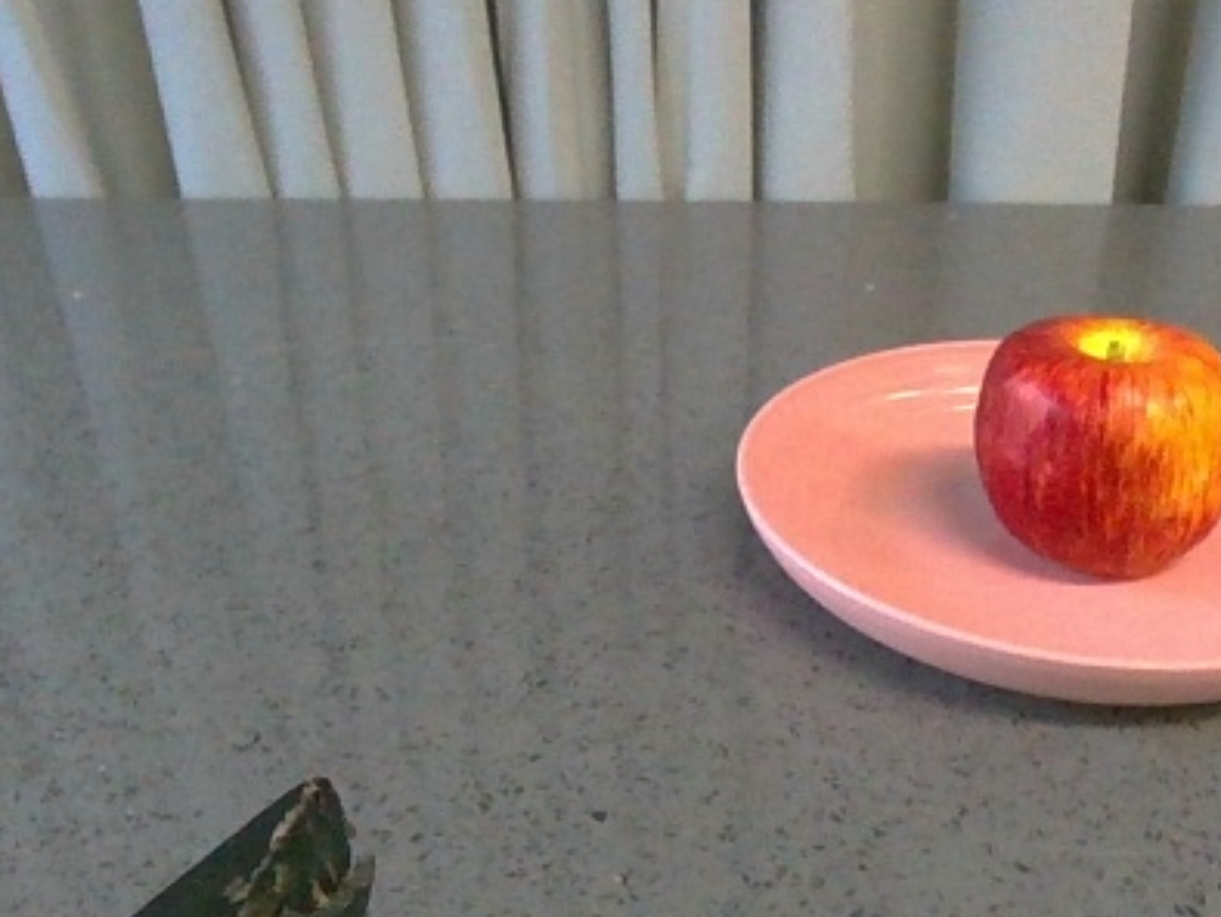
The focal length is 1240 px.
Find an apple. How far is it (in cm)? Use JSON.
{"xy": [1104, 444], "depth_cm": 31.1}
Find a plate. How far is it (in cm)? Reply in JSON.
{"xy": [890, 534], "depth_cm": 36.6}
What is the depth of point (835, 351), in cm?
51.4
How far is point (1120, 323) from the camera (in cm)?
34.2
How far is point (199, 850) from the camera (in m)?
0.259
